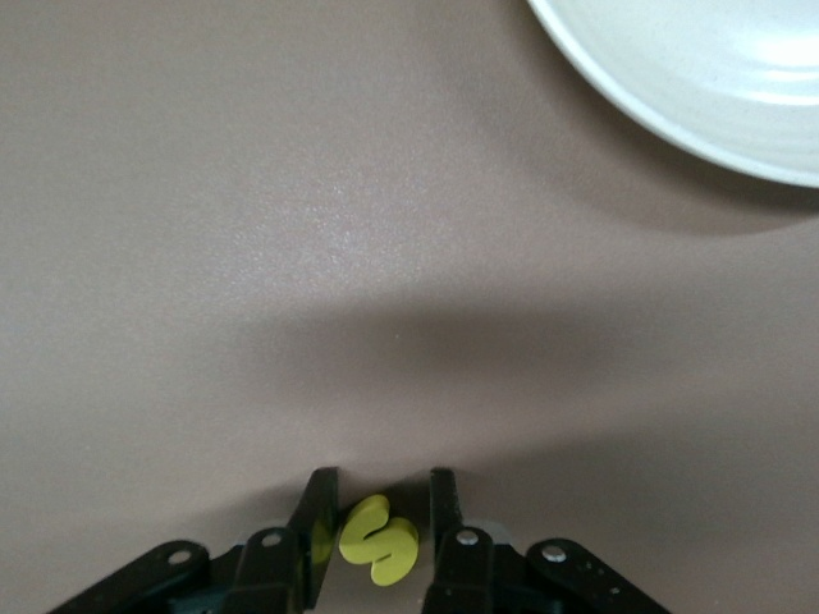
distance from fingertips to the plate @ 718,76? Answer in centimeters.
16.8 cm.
